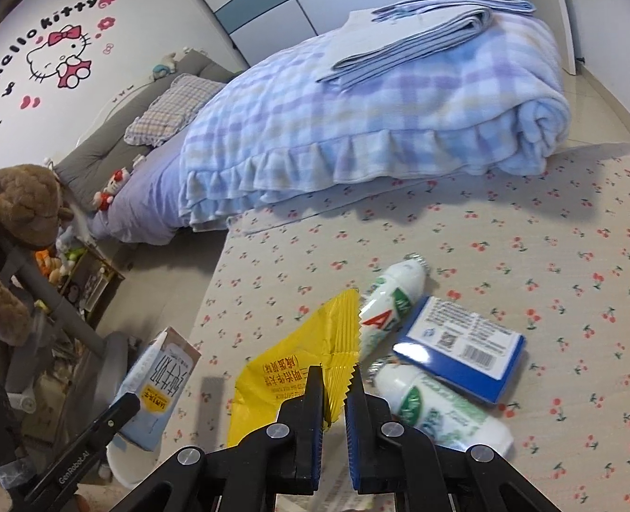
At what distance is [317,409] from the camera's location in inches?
3.11

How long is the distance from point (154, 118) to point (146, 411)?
1.759 meters

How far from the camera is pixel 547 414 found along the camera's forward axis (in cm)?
13.5

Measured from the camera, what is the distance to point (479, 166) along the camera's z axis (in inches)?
11.05

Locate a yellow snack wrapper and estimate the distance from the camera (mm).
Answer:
(285, 378), 141 mm

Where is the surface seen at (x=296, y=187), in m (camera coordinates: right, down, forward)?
(-0.025, -0.091, 0.381)

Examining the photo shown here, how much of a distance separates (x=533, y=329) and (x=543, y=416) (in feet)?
0.239

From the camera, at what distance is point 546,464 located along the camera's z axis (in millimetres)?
112

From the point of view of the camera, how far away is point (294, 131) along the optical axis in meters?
0.352

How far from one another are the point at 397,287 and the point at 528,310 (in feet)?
0.386

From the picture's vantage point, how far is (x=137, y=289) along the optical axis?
130.6 cm

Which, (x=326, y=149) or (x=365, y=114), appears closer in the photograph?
(x=365, y=114)

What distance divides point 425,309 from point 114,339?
3.797ft

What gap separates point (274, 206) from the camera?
0.434m

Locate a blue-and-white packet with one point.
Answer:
(464,346)

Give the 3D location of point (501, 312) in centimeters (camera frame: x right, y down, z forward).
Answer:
(15.6, 4.3, 20.3)

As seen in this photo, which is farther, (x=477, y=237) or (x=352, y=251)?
(x=352, y=251)

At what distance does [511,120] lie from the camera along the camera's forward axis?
211 mm

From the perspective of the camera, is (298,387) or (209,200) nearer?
(298,387)
